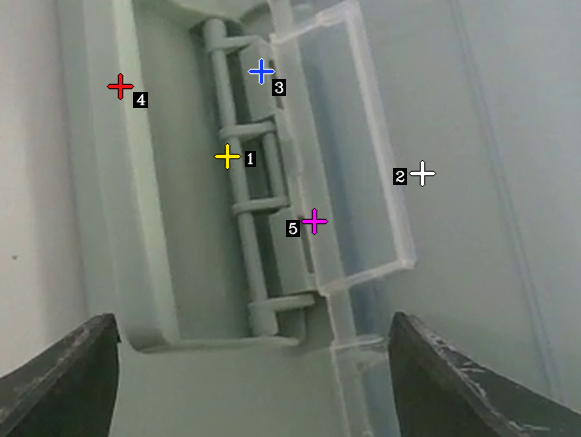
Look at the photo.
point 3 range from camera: 18.4 cm
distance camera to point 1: 18.1 cm
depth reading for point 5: 17.7 cm
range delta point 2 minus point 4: 2.2 cm
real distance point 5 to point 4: 6.3 cm
